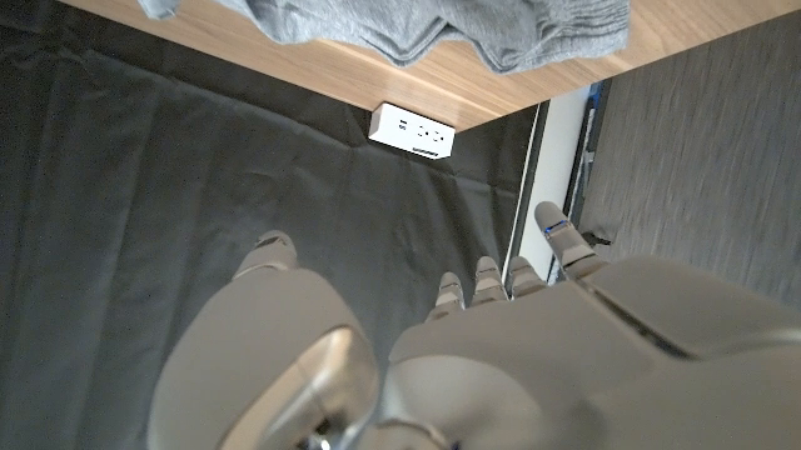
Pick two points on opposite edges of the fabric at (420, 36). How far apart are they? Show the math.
Actual span ≈ 26.1 cm
Edge pixels: (269, 36), (626, 36)
Apparent span = 626 − 269 = 357 px
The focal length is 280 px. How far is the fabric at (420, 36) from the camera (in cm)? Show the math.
Distance from the camera = focal length × actual span / apparent span = 280 × 26.1 / 357 = 20.5 cm
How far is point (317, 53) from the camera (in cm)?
35.4
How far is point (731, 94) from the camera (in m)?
1.14
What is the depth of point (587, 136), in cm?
160.7
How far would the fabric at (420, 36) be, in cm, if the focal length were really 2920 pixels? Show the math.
Distance from the camera = focal length × actual span / apparent span = 2920 × 26.1 / 357 = 213.5 cm
